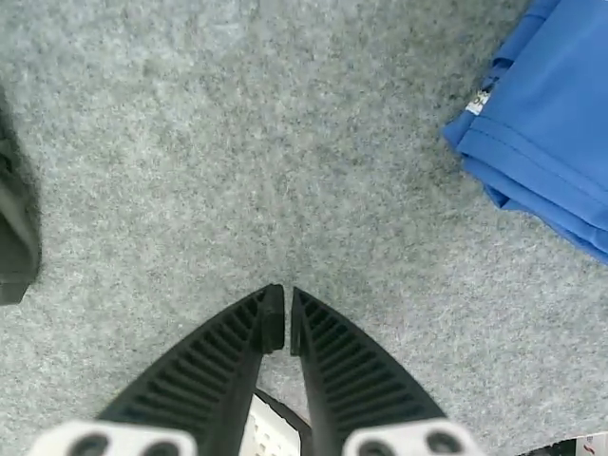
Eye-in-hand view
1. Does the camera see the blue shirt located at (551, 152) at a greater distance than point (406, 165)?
No
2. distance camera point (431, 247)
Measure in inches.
~9.2 inches
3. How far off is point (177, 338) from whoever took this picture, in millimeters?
~256 millimeters
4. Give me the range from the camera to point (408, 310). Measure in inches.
~9.7 inches
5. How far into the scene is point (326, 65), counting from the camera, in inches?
~7.9 inches
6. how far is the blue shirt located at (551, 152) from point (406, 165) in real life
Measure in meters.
~0.064 meters
